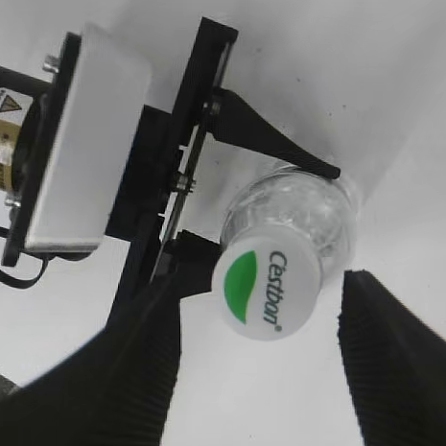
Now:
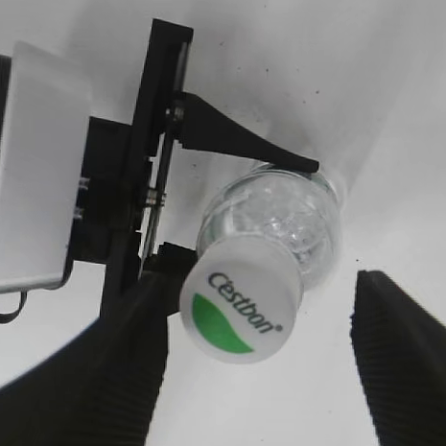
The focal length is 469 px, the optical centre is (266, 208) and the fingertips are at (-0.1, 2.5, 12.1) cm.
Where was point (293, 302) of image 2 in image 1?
[314, 293]
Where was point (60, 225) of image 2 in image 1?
[107, 194]
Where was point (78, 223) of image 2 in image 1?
[118, 196]
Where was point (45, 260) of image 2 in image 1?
[88, 225]
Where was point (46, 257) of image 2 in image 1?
[89, 222]
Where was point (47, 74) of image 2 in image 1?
[113, 55]
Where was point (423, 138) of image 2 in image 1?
[440, 159]
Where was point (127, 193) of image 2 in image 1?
[160, 175]
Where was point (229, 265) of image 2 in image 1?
[265, 246]
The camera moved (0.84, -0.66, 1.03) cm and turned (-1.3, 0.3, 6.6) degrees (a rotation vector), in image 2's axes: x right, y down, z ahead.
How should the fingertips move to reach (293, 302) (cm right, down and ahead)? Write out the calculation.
Same point in image 1: (314, 293)
Lens distortion: small
With the camera's turn undone = (314, 293) rotated by (1.3, -0.3, -6.6) degrees = (320, 276)
Disparity in x = 320 − 293 = 27 px
Pixels from centre = 320 − 266 = 54 px
Depth = (focal length × move right − pixels from centre × move ahead) ÷ disparity = (469 × 0.84 − 54 × 1.03) ÷ 27 = (393.96 − 55.62) ÷ 27 = 338.34 ÷ 27 = 12.5 cm
Right of the camera = (x − centre x) × depth ÷ focal length = (293 − 266) × 12.5 ÷ 469 = 0.7 cm
Down from the camera = (y − centre y) × depth ÷ focal length = (302 − 208) × 12.5 ÷ 469 = 2.5 cm
From the fingertips = (right, down, depth) − fingertips = (0.7, 2.5, 12.5) − (-0.1, 2.5, 12.1) = (0.8, 0.0, 0.4) cm
Is that point where the fingertips would close? yes
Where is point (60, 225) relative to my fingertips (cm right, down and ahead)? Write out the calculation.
Same point in image 1: (107, 194)
Lens distortion: small
With the camera's turn undone = (107, 194) rotated by (1.3, -0.3, -6.6) degrees = (103, 202)
Disparity in x = 103 − 60 = 43 px
Pixels from centre = 103 − 266 = -163 px
Depth = (focal length × move right − pixels from centre × move ahead) ÷ disparity = (469 × 0.84 − (-163) × 1.03) ÷ 43 = (393.96 − (-167.89)) ÷ 43 = 561.85 ÷ 43 = 13.1 cm
Right of the camera = (x − centre x) × depth ÷ focal length = (60 − 266) × 13.1 ÷ 469 = -5.8 cm
Down from the camera = (y − centre y) × depth ÷ focal length = (225 − 208) × 13.1 ÷ 469 = 0.5 cm
From the fingertips = (right, down, depth) − fingertips = (-5.8, 0.5, 13.1) − (-0.1, 2.5, 12.1) = (-5.7, -2.0, 1.0) cm
Is that point where the fingertips would close? no
